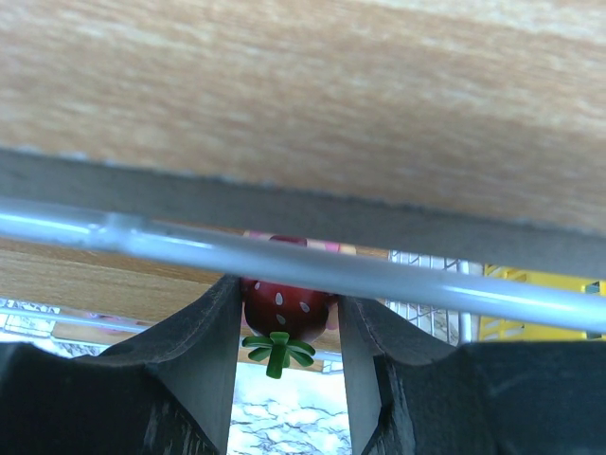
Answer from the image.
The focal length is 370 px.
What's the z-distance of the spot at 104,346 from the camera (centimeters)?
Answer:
about 39.0 centimeters
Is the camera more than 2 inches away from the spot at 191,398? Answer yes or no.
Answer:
yes
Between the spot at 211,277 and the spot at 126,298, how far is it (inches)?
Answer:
about 1.6 inches
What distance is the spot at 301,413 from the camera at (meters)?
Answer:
about 0.392 meters
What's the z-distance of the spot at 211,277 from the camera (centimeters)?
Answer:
about 18.1 centimeters
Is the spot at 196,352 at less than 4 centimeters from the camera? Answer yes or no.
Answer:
no
